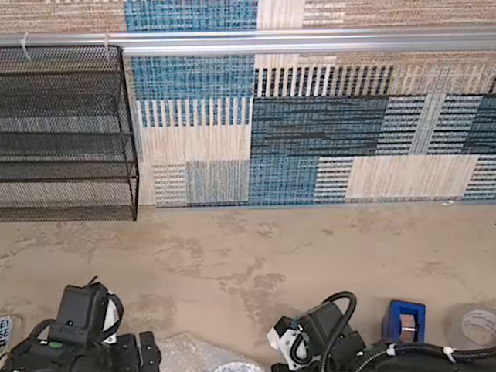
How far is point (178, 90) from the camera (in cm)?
105.9
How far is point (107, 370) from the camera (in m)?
0.793
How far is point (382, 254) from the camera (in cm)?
116.2
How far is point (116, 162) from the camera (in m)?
1.160
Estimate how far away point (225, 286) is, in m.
1.103
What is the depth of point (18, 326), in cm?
102.4
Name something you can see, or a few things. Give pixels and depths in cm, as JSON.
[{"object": "black wire shelf rack", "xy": [16, 133], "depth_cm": 112.1}]
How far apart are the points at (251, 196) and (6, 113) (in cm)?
51.3
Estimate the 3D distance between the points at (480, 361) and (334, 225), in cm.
65.3
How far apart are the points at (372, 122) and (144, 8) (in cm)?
47.6
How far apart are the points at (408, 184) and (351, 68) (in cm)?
32.1
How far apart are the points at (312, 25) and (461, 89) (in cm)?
31.6
